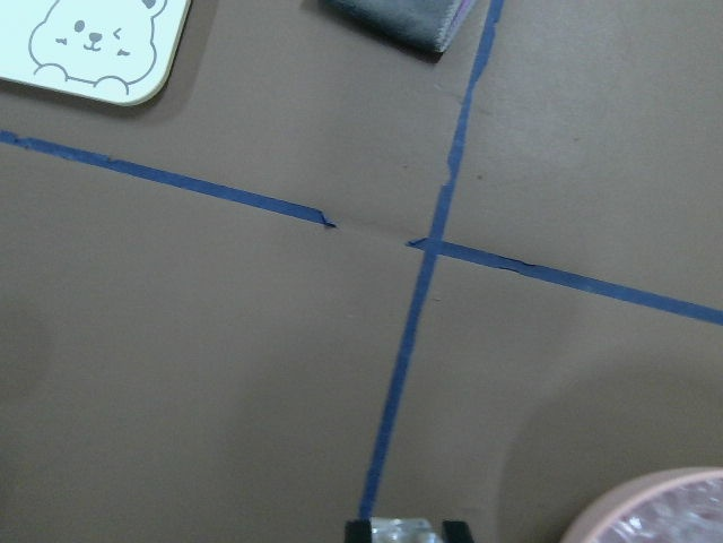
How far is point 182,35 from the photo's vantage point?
0.419 meters

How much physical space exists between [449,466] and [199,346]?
19.8 cm

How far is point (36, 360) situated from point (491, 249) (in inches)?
13.84

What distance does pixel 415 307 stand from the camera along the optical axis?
0.375 m

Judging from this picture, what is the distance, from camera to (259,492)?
1.212 feet

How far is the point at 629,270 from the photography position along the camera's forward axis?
14.35 inches

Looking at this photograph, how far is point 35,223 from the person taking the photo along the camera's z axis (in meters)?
0.410

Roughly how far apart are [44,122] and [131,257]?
0.137 meters

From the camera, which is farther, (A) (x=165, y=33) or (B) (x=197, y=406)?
(A) (x=165, y=33)

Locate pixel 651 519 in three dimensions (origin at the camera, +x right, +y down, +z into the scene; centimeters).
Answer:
(16.6, 14.4, 30.0)

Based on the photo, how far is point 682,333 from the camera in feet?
1.168

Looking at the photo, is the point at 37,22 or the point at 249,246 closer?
the point at 249,246

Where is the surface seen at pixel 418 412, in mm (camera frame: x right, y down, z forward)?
(39, 100, 366)

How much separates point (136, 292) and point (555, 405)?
31.5 cm

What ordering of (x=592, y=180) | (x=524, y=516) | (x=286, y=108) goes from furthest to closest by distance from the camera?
(x=286, y=108)
(x=592, y=180)
(x=524, y=516)

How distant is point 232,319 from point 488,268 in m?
0.191

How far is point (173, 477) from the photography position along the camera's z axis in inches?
14.81

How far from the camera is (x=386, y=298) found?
1.240 ft

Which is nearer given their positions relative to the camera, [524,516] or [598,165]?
[524,516]

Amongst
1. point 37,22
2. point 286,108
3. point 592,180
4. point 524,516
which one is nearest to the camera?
point 524,516

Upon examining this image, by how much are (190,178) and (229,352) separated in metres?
0.137

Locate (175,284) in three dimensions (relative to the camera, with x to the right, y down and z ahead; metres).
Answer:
(-0.141, 0.011, 0.394)

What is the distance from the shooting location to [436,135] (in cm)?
38.9
